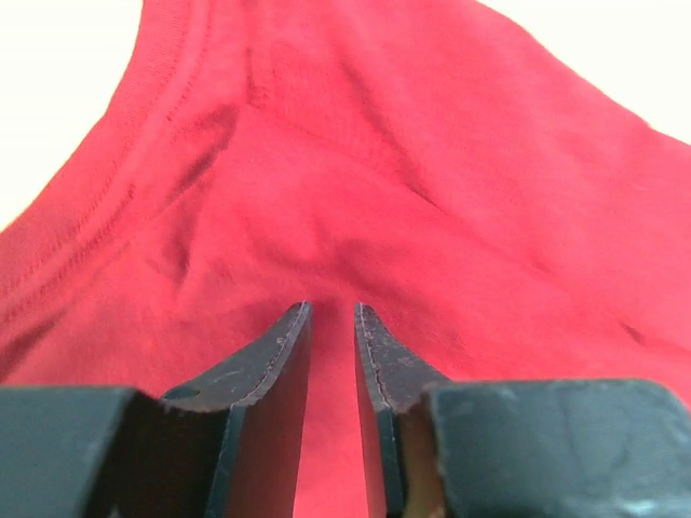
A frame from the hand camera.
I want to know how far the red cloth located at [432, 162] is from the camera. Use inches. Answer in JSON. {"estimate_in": 6.5}
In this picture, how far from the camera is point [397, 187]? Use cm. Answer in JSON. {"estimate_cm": 16.7}
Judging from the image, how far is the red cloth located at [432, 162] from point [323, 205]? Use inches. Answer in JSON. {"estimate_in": 1.8}
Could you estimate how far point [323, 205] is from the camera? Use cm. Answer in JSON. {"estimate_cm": 15.8}
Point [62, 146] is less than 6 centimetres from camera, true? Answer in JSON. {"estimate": false}
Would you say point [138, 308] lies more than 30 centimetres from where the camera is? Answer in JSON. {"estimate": false}
